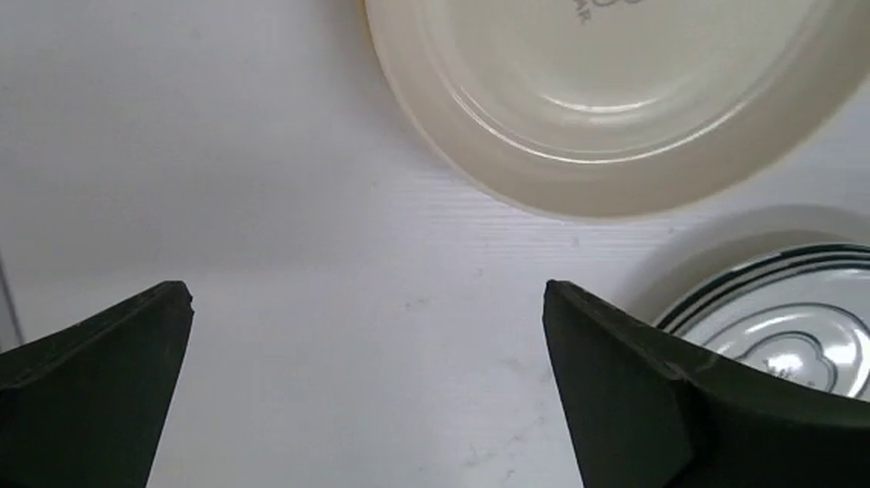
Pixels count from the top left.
left/right distance from the fingertips to the white plate near (611,32)
Answer in mm. -> 101 millimetres right.
How far should the end effector advance along its axis to be level with the white plate near (611,32) (mm)? -> 140 millimetres.
